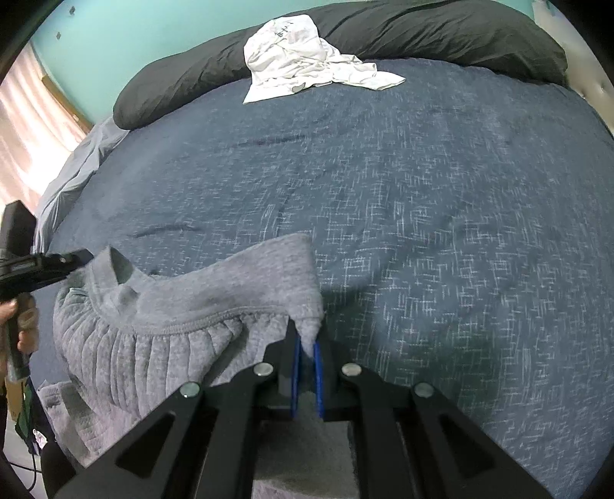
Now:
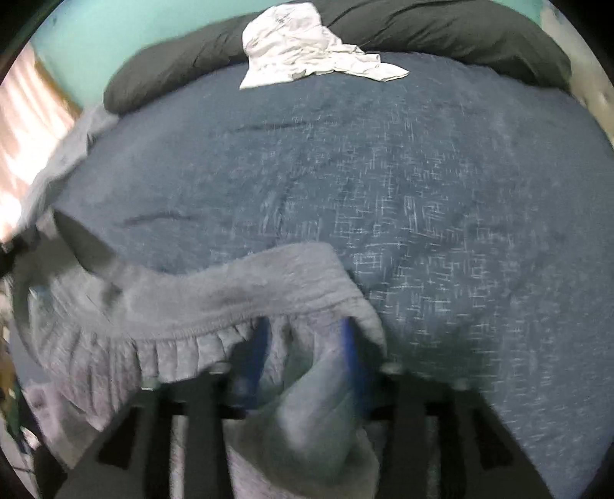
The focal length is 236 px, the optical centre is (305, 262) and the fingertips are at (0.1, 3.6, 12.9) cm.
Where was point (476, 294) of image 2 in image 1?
[464, 294]
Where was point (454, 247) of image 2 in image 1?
[442, 249]
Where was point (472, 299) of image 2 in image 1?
[459, 298]
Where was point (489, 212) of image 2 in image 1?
[479, 213]
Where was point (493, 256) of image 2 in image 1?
[482, 256]
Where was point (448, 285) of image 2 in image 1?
[435, 286]
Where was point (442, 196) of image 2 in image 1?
[430, 200]
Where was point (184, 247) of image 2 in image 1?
[191, 256]
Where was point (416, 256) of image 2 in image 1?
[404, 259]
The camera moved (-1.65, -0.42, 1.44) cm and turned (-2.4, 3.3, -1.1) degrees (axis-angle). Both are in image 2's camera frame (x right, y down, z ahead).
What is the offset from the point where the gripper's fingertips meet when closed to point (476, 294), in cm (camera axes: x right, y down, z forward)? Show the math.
Same point in image 1: (464, 294)
Lens distortion: too large to triangulate
Estimated depth ≈ 13.8 cm
Right of the camera ≈ 12.6 cm
Down from the camera ≈ 2.3 cm
From the fingertips = (right, down, depth) - fingertips = (12.6, 2.3, 13.8) - (0.1, 3.6, 12.9) = (12.5, -1.3, 0.9) cm
Is that point where the fingertips would close? no
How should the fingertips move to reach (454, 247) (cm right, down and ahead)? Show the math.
Same point in image 1: (442, 249)
Lens distortion: too large to triangulate
Estimated depth ≈ 15.6 cm
Right of the camera ≈ 11.6 cm
Down from the camera ≈ -1.2 cm
From the fingertips = (right, down, depth) - fingertips = (11.6, -1.2, 15.6) - (0.1, 3.6, 12.9) = (11.5, -4.8, 2.7) cm
Is that point where the fingertips would close? no
